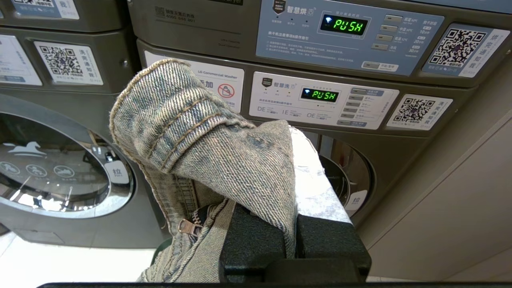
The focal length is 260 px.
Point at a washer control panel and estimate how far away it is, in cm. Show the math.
Position in the image: (320, 99)
Endpoints: (251, 93), (387, 111)
Size in pixels = √((387 - 251)² + (111 - 93)²) = 137 px
Actual size ≈ 28.2 cm
Depth = focal length × actual size / size in pixels = 260 × 28.2 / 137 = 53.5 cm
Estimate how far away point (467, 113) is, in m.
0.594
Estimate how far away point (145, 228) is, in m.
1.012
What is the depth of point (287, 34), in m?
0.426
